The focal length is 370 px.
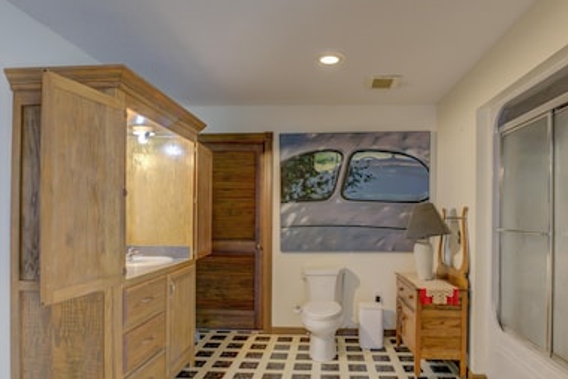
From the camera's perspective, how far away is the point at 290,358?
319 centimetres

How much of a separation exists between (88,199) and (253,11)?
133 centimetres

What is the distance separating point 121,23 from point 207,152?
1.35 m

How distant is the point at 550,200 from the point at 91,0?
9.13 feet

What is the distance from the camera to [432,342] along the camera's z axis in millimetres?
2719

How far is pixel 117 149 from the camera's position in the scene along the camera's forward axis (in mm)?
2160

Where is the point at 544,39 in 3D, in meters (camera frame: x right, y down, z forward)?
(1.31, -0.75, 1.81)

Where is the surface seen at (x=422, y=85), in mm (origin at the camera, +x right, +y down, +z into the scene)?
(1220, -895, 3224)

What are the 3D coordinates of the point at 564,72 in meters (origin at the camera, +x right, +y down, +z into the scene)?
(1.49, -0.62, 1.91)

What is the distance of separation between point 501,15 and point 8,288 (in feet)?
10.1

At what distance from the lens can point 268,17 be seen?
7.22ft

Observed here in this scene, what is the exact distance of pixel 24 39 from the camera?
2.31 metres

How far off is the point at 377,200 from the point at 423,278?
0.98m

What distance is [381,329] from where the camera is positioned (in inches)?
132

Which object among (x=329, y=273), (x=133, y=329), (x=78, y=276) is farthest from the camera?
(x=329, y=273)

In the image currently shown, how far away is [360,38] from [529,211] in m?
1.56

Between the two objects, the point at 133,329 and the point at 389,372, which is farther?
the point at 389,372

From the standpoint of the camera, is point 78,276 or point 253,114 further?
point 253,114

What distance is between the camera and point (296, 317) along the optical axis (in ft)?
12.6

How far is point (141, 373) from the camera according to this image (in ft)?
7.55

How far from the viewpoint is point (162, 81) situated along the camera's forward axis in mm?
3376

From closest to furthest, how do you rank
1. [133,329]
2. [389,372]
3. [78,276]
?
1. [78,276]
2. [133,329]
3. [389,372]

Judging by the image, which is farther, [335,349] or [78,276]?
[335,349]
